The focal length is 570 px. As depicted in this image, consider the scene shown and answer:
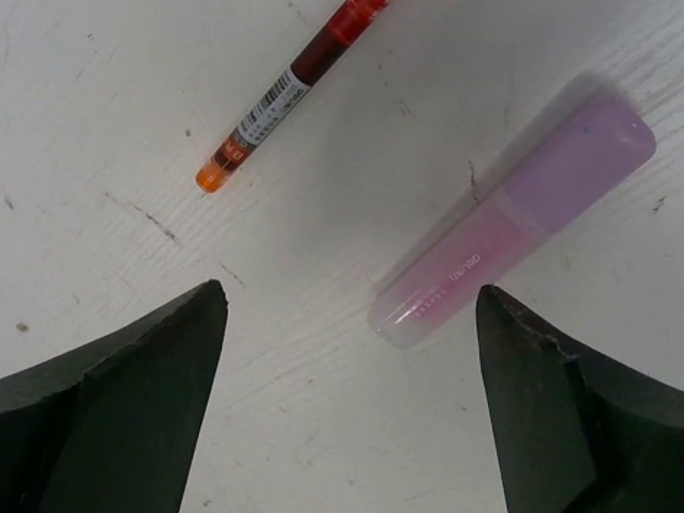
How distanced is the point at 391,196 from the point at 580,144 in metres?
0.07

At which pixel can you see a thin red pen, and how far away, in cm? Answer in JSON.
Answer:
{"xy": [302, 71], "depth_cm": 17.7}

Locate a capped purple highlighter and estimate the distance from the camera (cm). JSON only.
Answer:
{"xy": [513, 236], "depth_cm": 18.4}

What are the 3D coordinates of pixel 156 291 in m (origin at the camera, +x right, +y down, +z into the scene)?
(-0.081, 0.015, 0.255)

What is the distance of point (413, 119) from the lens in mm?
185

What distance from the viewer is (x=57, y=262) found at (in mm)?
260

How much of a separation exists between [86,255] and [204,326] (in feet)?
0.46

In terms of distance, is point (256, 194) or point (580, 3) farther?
point (256, 194)

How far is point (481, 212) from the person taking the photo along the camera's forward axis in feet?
0.60

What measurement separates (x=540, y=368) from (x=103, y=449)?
0.07m

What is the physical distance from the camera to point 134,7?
0.19 m

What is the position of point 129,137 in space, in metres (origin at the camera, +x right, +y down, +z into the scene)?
(-0.079, -0.045, 0.216)

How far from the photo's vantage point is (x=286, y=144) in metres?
0.20

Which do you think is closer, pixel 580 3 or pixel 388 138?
pixel 580 3

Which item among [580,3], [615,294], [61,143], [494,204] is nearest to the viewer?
[580,3]

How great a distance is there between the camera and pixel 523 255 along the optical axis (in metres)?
0.19

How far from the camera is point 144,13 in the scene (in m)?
0.19

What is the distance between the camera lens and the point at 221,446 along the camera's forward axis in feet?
0.99

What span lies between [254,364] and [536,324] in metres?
0.17
